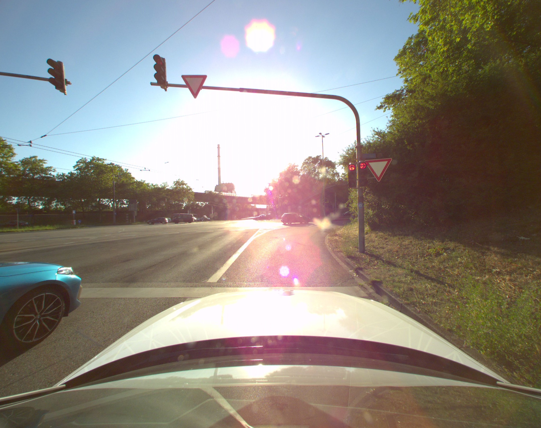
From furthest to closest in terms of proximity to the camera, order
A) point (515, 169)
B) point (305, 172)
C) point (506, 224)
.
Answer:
point (305, 172) → point (515, 169) → point (506, 224)

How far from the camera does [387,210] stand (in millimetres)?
9372

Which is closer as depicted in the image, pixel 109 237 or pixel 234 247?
pixel 234 247

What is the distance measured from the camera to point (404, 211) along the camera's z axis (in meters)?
8.67

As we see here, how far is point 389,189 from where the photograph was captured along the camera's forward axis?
8849mm

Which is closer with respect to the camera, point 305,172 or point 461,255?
point 461,255

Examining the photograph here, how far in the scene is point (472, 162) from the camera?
21.6 feet

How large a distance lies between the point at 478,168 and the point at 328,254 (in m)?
5.67

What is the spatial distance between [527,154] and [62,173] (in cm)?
8976

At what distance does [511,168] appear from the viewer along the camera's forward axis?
6030 mm

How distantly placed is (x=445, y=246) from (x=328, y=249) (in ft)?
12.7

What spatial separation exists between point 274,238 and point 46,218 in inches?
3324

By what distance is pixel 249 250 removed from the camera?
813 cm

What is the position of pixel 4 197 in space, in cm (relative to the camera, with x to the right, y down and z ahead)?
(-6342, -363, 4761)

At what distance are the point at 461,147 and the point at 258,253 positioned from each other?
755 cm

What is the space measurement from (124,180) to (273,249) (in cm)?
6805

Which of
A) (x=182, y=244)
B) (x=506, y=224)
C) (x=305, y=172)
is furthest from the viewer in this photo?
(x=305, y=172)

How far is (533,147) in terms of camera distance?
241 inches

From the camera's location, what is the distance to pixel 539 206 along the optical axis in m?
5.56

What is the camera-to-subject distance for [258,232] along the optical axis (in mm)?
16927

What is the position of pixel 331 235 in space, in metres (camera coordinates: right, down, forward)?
(3.42, 1.34, 12.19)

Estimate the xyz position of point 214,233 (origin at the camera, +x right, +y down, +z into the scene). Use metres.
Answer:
(-5.00, 1.66, 16.86)
